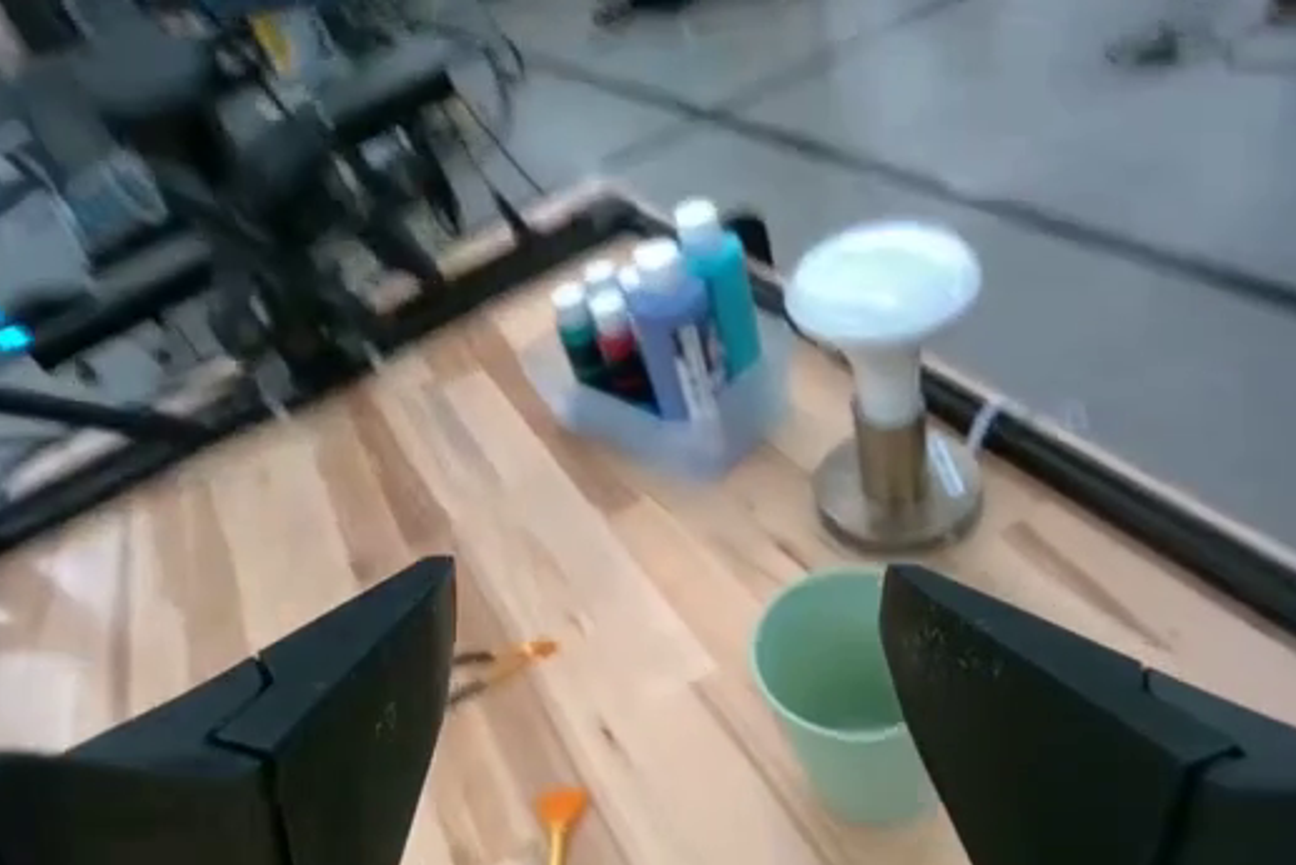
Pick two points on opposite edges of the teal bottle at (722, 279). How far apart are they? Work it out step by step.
Real size ~ 11.5 cm
Edges: (694, 198), (752, 361)
Apparent size = sqrt((752 - 694)**2 + (361 - 198)**2) = 173 px
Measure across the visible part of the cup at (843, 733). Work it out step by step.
Real size ~ 11.7 cm
Edges: (808, 577), (864, 822)
Apparent size = sqrt((864 - 808)**2 + (822 - 577)**2) = 251 px
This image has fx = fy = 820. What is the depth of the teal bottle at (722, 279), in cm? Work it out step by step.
Distance = focal length * real size / apparent size = 820 * 11.5 / 173 = 54.5 cm
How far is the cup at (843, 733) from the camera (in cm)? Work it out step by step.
Distance = focal length * real size / apparent size = 820 * 11.7 / 251 = 38.2 cm
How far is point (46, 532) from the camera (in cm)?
78.0
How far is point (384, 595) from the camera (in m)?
0.093
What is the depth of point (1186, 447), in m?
1.522
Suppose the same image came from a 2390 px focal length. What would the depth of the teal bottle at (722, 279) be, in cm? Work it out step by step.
Distance = focal length * real size / apparent size = 2390 * 11.5 / 173 = 158.9 cm
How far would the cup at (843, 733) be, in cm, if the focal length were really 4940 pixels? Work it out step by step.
Distance = focal length * real size / apparent size = 4940 * 11.7 / 251 = 230.3 cm
